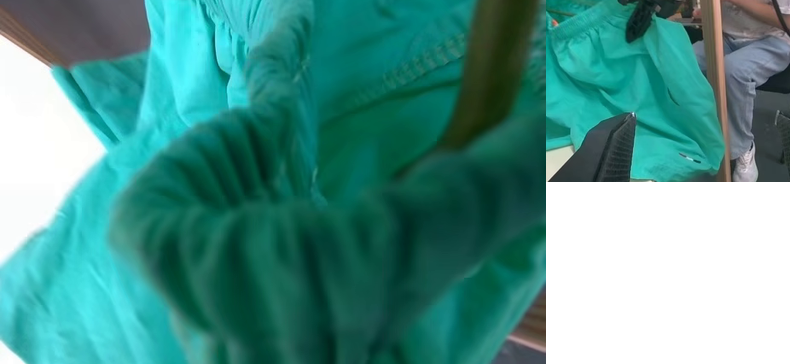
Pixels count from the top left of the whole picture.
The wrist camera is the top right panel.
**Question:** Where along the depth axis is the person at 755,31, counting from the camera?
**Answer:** 123.4 centimetres.

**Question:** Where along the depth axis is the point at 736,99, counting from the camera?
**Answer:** 116.9 centimetres.

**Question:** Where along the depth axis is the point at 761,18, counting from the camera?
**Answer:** 115.1 centimetres.

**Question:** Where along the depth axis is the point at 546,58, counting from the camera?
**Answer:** 41.9 centimetres.

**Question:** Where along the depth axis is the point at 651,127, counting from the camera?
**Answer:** 38.7 centimetres.

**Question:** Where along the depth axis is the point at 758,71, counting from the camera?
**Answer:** 115.5 centimetres.

